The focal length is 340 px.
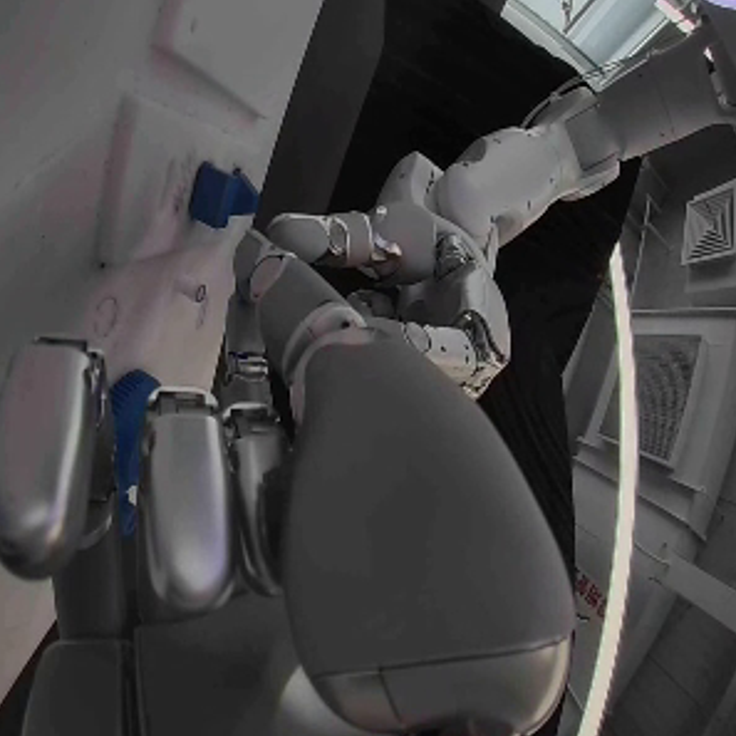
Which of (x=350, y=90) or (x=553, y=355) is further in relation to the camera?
(x=553, y=355)

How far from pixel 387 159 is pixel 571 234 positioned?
783 mm

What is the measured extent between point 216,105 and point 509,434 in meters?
1.088

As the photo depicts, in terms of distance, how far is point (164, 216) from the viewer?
4.63 inches

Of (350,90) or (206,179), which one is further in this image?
(350,90)

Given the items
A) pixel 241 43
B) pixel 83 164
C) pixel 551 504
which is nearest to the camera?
pixel 83 164

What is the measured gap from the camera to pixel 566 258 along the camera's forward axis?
1.246 m

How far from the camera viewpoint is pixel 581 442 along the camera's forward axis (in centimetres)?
230.4

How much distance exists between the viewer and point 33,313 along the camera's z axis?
0.068 meters

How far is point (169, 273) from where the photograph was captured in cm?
15.0

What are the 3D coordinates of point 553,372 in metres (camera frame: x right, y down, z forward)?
(0.765, 0.009, 1.277)

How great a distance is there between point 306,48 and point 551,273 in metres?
1.319

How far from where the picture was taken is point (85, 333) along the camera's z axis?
98mm

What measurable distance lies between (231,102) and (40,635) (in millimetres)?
259

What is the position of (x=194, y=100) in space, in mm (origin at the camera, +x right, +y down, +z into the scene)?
(-70, -95, 114)

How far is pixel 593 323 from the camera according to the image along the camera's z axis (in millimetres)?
2174

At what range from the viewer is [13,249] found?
0.178 ft

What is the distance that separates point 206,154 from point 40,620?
0.709ft

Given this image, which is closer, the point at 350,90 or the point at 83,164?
the point at 83,164

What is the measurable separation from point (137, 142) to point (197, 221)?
0.063 metres

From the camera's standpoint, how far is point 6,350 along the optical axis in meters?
0.060

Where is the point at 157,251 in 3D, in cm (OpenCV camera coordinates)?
(-8.9, -4.2, 12.2)

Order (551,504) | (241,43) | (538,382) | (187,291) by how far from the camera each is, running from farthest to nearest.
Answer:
(538,382), (551,504), (187,291), (241,43)
